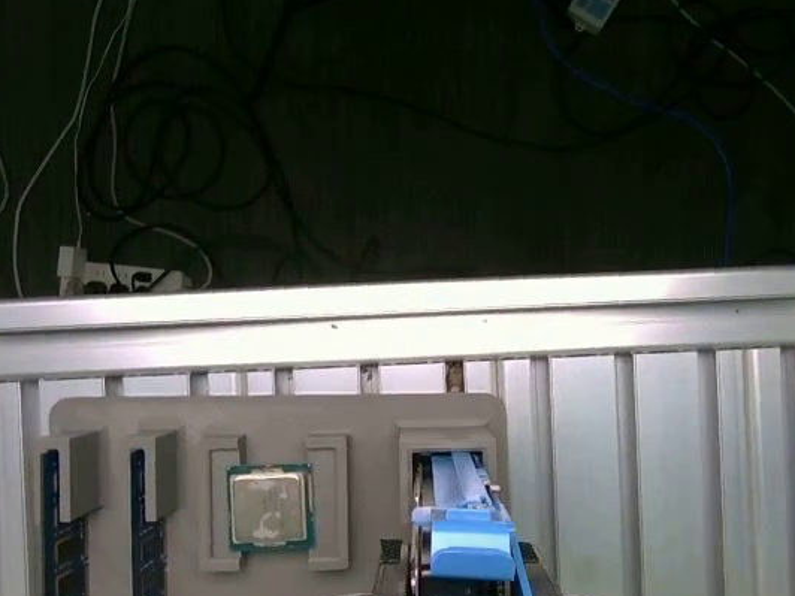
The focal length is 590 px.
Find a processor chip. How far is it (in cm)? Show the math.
Position in the image: (271, 507)
Endpoints: (228, 509), (312, 505)
Size in the image = sqrt((312 - 228)^2 + (509 - 505)^2) = 84 px
Actual size: about 3.6 cm
Depth = focal length * actual size / size in the image = 590 * 3.6 / 84 = 25.3 cm
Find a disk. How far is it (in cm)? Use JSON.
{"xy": [472, 545], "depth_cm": 12.5}
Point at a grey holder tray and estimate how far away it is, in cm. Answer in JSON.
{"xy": [115, 421], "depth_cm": 26.7}
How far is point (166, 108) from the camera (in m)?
1.103
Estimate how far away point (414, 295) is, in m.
0.277
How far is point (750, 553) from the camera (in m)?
0.280
